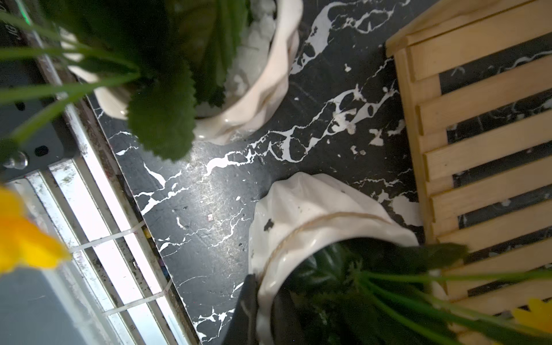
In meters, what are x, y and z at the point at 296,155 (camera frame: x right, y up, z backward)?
(0.022, 0.014, -0.151)

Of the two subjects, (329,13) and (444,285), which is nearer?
(329,13)

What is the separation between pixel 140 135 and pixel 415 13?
183 mm

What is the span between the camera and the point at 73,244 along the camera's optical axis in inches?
6.41

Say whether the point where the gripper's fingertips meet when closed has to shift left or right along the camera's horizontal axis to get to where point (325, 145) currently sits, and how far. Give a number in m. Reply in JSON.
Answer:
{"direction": "right", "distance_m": 0.044}

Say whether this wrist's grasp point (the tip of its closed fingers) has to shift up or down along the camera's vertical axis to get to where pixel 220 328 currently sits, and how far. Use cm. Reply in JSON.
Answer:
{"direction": "down", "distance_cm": 8.5}

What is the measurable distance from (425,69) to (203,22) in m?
0.132

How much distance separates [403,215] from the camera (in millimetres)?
162

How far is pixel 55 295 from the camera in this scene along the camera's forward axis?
0.557 feet

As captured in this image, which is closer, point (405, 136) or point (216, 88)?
point (216, 88)

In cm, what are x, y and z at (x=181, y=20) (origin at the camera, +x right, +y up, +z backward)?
(-3.1, 5.2, -6.9)

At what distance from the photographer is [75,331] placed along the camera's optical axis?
0.178 metres

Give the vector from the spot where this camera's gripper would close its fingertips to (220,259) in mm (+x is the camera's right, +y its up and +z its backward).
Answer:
(-43, -19, -74)

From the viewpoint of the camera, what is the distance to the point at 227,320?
0.595ft

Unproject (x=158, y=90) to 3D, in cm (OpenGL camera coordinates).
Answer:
(-4.0, 2.8, -7.0)

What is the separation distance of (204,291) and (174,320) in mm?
42

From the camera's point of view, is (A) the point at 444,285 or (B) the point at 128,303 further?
(B) the point at 128,303

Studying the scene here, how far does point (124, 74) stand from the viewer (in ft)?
0.220

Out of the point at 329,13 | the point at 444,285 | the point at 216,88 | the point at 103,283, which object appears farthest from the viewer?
the point at 103,283

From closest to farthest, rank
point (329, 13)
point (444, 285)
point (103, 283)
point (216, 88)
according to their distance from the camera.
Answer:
1. point (216, 88)
2. point (329, 13)
3. point (444, 285)
4. point (103, 283)

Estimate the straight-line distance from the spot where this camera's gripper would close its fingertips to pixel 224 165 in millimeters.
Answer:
88

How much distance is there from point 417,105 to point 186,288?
0.737 feet

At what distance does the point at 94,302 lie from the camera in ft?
0.571

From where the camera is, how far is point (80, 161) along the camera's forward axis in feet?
0.493

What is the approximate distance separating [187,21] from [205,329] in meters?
0.223

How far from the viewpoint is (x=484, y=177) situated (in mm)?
156

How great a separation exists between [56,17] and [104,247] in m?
0.170
